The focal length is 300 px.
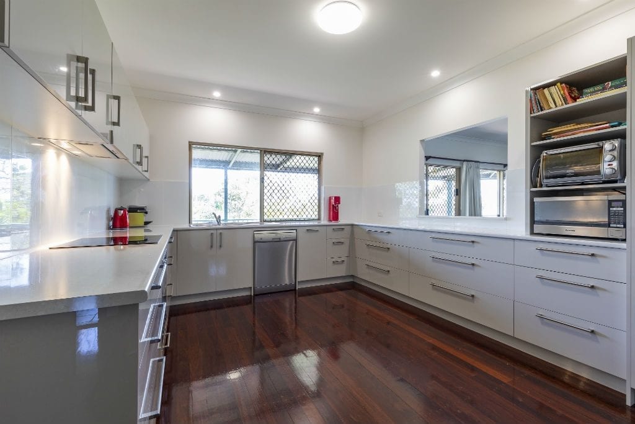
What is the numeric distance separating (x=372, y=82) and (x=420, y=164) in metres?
1.17

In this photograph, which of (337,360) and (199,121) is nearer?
(337,360)

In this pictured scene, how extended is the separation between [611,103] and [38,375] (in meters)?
3.12

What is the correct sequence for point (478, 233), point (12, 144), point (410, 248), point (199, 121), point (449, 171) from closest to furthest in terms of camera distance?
1. point (12, 144)
2. point (478, 233)
3. point (410, 248)
4. point (199, 121)
5. point (449, 171)

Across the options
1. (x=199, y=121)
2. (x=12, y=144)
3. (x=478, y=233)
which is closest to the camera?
(x=12, y=144)

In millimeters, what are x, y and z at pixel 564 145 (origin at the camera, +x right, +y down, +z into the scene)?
(1859, -499, 2244)

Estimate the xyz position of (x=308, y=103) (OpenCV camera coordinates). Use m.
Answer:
(-0.12, -1.46, 4.00)

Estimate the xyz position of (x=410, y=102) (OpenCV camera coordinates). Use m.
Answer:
(1.20, -1.42, 3.87)

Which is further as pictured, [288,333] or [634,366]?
[288,333]

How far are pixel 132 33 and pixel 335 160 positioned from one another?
115 inches

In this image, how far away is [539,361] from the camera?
2.05 m

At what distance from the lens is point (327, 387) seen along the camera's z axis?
1.76 metres

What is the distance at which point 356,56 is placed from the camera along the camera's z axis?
9.14ft

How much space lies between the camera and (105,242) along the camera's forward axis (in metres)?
1.84

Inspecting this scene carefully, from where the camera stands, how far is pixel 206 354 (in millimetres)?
2145

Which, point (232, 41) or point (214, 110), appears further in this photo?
point (214, 110)

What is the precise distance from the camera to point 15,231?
1.38 meters

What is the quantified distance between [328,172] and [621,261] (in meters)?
3.41

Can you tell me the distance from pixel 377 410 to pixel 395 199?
2.95 metres

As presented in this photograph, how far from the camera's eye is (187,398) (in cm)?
166

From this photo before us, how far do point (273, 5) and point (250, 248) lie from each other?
2446 millimetres

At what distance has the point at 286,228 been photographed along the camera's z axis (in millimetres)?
3791

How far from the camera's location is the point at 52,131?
141 centimetres
